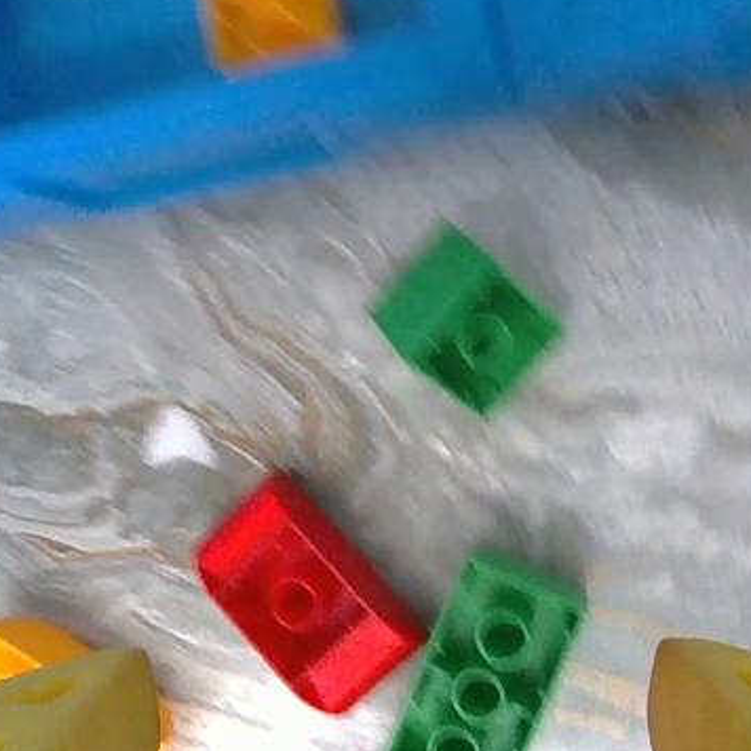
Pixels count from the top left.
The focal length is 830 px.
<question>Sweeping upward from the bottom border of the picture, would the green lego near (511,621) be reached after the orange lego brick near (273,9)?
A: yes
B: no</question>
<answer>B</answer>
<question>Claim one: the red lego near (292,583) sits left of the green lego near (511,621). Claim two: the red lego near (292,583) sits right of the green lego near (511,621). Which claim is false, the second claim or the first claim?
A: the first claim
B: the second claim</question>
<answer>B</answer>
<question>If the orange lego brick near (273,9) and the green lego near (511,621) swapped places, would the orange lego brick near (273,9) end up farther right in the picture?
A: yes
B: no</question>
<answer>A</answer>
